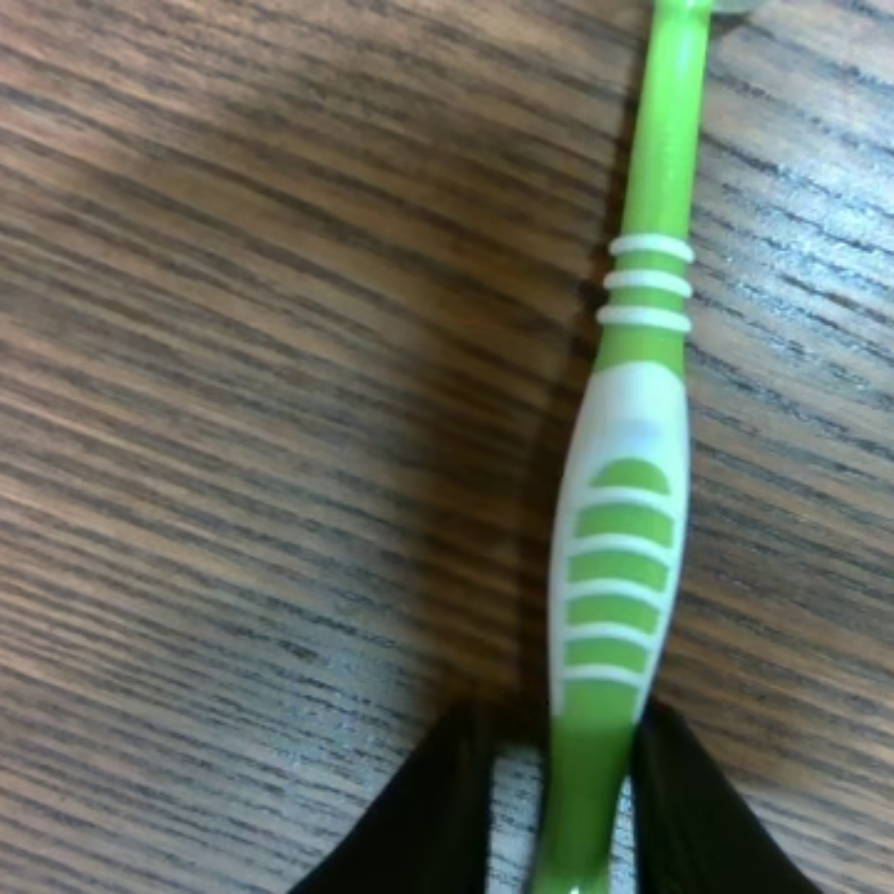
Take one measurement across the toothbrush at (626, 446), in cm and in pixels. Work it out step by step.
True span ≈ 1.2 cm
Endpoints: (572, 440), (687, 453)
Span in the image = √((687 − 572)² + (453 − 440)²) = 116 px
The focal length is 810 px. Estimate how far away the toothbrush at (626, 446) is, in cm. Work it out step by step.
Distance from the camera = focal length × true span / span in the image = 810 × 1.2 / 116 = 8.4 cm
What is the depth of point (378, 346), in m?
0.091
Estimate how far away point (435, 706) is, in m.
0.098
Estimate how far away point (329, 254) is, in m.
0.089
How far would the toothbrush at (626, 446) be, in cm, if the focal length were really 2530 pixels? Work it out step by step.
Distance from the camera = focal length × true span / span in the image = 2530 × 1.2 / 116 = 26.2 cm
